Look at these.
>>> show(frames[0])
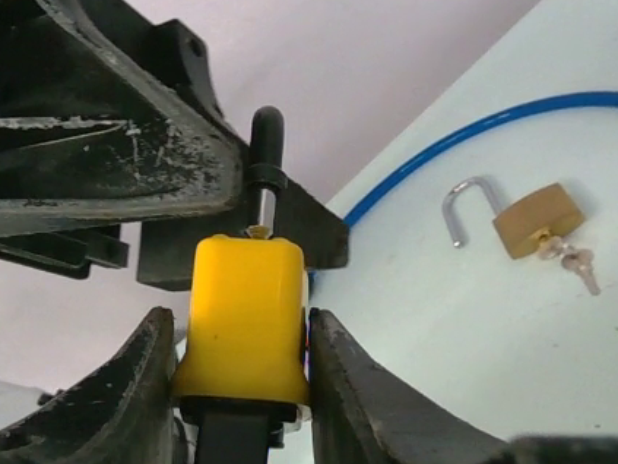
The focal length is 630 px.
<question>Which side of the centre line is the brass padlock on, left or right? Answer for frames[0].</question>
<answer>Right</answer>
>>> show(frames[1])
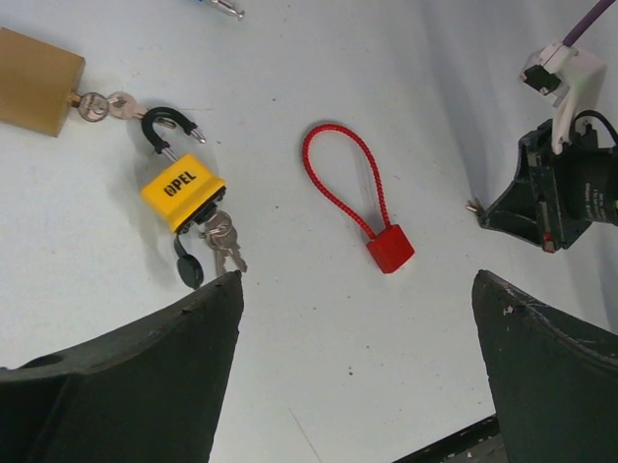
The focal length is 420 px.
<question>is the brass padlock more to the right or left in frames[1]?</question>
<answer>Left</answer>
